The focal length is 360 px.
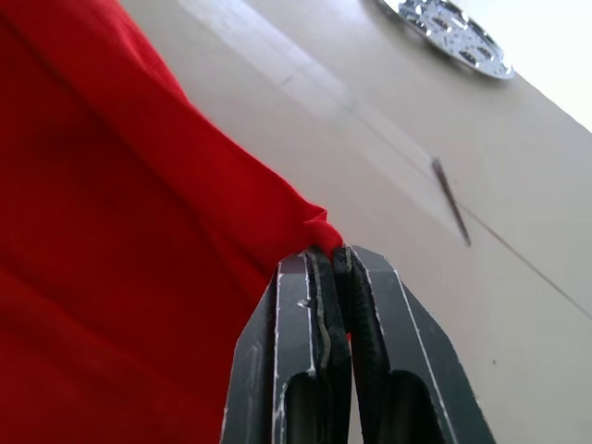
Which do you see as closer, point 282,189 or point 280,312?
point 280,312

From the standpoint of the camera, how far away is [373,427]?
0.061 metres

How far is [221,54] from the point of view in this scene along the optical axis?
0.213 m

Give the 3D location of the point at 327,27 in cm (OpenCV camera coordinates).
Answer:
(2.6, -15.6, 28.9)

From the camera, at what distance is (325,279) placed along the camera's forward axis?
7.8 cm

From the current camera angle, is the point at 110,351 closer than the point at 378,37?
Yes

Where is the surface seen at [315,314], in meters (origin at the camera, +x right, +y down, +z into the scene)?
(0.004, 0.017, 0.067)

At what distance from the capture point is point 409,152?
243 millimetres

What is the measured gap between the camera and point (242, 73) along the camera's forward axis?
0.694 ft

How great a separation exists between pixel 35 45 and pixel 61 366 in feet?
0.382

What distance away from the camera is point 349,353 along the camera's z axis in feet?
0.207

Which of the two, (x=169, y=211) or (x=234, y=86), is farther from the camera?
(x=234, y=86)

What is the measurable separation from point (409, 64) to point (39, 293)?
1.057ft

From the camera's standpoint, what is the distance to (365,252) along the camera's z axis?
3.41 inches

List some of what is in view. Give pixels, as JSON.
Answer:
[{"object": "t-shirt", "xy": [121, 230]}]

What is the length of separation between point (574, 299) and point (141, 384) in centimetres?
26.2

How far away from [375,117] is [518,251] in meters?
0.131

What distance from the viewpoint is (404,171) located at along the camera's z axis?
0.753ft
